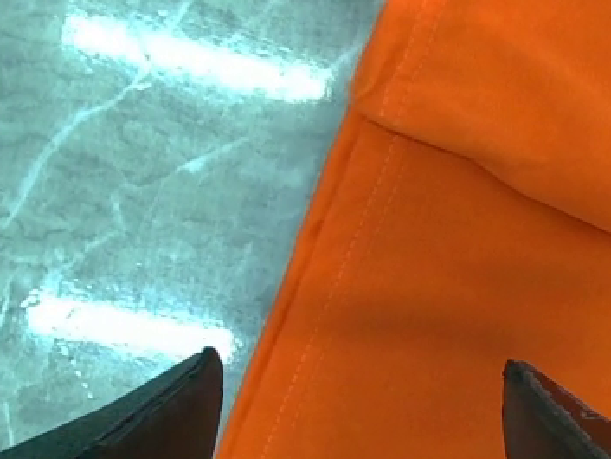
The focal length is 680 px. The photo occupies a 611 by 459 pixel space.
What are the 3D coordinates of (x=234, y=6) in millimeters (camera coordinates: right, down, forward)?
(-21, -68, 218)

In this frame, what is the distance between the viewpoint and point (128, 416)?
10.7 cm

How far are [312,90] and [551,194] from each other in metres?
0.084

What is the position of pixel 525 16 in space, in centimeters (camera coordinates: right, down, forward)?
(6.9, -6.7, 21.1)

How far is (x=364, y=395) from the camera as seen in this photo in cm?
23.0

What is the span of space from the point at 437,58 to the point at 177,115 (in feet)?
0.272

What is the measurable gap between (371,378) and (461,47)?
112mm

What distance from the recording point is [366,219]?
22.1 cm

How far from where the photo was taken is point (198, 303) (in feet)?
0.755

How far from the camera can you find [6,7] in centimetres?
22.0

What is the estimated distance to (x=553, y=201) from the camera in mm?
216

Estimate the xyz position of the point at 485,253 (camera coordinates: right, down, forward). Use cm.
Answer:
(6.0, 0.8, 22.2)

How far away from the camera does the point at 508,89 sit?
0.212 m

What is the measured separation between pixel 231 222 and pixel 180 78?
4.7 centimetres

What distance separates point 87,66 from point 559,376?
0.186 metres

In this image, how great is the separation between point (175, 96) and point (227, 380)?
0.094 m

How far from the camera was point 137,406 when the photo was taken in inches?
4.39

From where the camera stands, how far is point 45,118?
0.224 m
